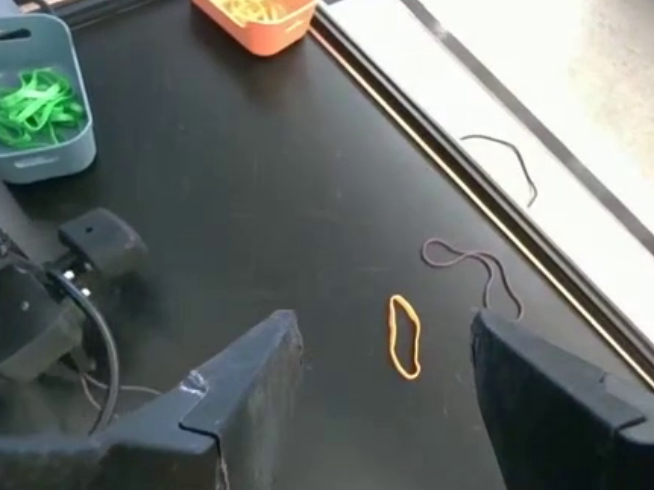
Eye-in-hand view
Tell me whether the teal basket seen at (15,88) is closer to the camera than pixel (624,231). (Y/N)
Y
